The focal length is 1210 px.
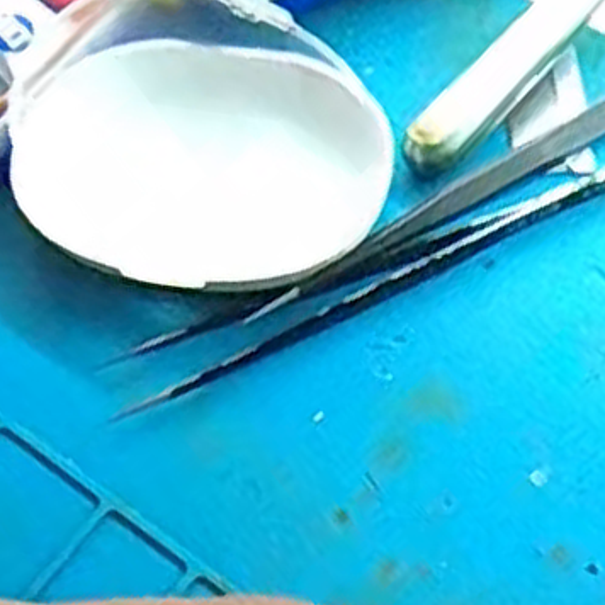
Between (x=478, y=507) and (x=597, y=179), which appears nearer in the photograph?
(x=478, y=507)

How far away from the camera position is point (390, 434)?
0.845ft

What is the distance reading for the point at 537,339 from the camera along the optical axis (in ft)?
0.863

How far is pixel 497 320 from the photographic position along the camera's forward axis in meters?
0.266

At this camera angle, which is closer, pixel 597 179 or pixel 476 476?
pixel 476 476

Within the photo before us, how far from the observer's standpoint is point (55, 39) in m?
0.295

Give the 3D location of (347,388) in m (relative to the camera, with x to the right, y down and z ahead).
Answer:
(0.010, 0.018, 0.262)

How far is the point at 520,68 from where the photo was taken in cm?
28.8

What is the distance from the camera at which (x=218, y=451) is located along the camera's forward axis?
26.0 centimetres

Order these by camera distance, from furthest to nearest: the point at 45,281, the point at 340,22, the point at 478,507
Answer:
the point at 340,22, the point at 45,281, the point at 478,507

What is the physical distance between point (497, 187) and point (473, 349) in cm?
3.9

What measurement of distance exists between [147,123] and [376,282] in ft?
0.270

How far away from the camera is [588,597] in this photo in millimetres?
236

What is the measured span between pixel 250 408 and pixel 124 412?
27 millimetres

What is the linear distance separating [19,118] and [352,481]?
0.387 feet

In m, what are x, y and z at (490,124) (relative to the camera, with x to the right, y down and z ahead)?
(0.045, -0.042, 0.285)

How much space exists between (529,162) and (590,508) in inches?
3.25

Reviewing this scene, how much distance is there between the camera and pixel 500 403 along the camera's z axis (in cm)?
25.7

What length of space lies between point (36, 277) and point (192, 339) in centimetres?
4.1

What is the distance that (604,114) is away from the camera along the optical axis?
0.937 feet

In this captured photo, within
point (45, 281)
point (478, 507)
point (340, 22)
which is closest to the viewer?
point (478, 507)

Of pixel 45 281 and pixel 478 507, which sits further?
pixel 45 281

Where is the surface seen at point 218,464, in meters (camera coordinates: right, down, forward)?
(-0.018, 0.034, 0.259)
